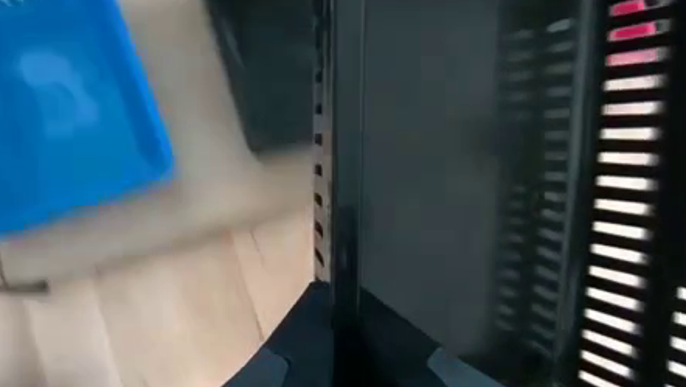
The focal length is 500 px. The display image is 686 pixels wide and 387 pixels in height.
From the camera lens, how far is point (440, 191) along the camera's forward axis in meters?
0.195

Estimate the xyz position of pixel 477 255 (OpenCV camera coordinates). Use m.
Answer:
(0.052, 0.025, 0.203)

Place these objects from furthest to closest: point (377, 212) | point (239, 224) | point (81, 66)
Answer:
point (239, 224) → point (81, 66) → point (377, 212)

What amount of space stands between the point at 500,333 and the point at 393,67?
114 millimetres

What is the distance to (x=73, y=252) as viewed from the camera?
0.864 ft

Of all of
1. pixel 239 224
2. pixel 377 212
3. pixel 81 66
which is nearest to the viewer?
pixel 377 212

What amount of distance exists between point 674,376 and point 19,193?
0.309 metres

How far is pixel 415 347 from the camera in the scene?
75 mm

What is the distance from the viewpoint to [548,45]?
8.10 inches

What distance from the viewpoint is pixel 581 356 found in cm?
21.8

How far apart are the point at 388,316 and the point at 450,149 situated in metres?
0.119

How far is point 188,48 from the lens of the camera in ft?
1.007

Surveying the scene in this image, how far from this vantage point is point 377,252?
187mm

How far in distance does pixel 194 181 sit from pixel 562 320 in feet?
0.660

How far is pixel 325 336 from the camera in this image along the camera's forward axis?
7.7 centimetres

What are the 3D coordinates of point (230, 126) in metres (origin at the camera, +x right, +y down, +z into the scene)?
(-0.068, -0.040, 0.303)

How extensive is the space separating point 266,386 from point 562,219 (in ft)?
0.599

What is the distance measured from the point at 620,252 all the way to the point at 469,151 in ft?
0.240

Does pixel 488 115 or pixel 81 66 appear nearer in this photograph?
pixel 488 115

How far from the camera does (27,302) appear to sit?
0.286 m

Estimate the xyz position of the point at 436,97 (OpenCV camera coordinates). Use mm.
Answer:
(34, -35, 191)

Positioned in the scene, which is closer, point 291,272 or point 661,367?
point 661,367

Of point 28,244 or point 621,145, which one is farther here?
point 28,244
